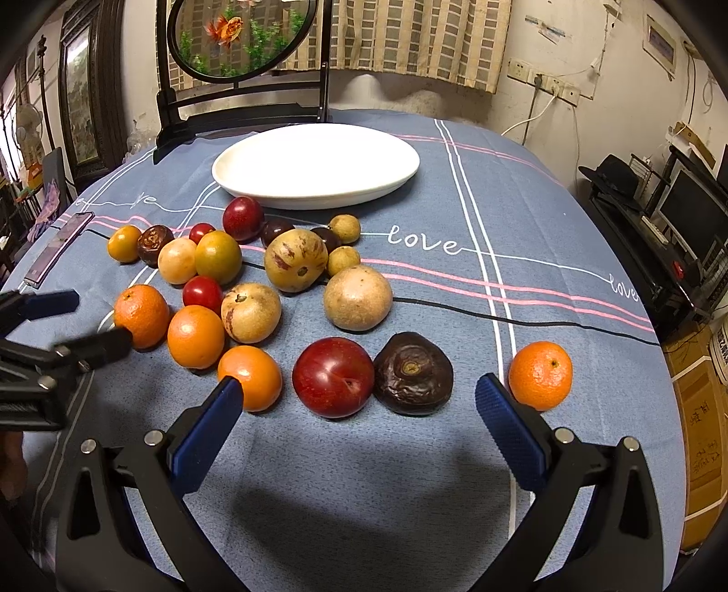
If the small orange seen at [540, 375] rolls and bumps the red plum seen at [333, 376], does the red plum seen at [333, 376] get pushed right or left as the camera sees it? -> left
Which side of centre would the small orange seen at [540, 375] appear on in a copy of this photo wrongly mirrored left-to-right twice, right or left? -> right
